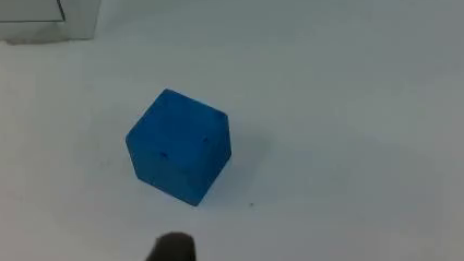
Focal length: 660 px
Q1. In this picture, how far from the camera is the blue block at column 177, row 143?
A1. 42.0 cm

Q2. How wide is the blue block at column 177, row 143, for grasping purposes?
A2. 6.7 cm

